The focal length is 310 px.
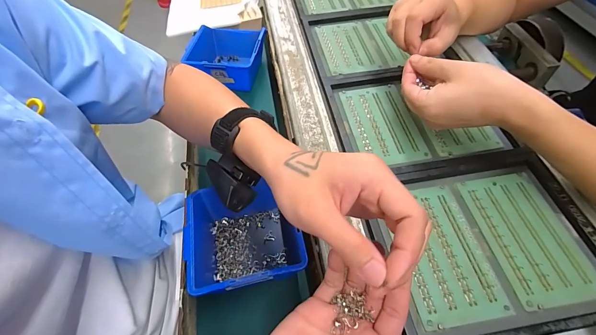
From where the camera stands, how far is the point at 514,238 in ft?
1.049

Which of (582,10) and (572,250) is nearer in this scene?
(572,250)

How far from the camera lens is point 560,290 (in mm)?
289

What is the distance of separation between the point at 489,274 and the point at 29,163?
1.267 ft

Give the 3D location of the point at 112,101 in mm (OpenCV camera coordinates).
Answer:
(-177, -63, 295)

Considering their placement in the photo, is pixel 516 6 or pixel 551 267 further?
pixel 516 6

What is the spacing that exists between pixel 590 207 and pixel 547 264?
0.277ft

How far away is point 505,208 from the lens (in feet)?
1.121

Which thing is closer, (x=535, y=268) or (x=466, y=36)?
(x=535, y=268)

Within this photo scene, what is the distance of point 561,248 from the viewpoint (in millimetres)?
314

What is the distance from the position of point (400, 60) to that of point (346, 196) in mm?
375

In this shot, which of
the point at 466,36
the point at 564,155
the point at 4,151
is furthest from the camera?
the point at 466,36

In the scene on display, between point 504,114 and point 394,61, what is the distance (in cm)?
23.4

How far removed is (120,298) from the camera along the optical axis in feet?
1.064

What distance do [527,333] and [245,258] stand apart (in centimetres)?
28.3

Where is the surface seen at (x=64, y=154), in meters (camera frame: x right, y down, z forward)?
(-0.159, -0.009, 0.210)

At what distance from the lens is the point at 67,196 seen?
219 millimetres

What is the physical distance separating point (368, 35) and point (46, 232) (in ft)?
1.710

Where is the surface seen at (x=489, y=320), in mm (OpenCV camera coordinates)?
(173, 138, 278)

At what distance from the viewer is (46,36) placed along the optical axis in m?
0.237

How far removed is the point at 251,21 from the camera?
0.630 m

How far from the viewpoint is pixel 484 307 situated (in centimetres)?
28.4

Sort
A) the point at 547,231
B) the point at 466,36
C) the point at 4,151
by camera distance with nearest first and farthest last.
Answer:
the point at 4,151
the point at 547,231
the point at 466,36
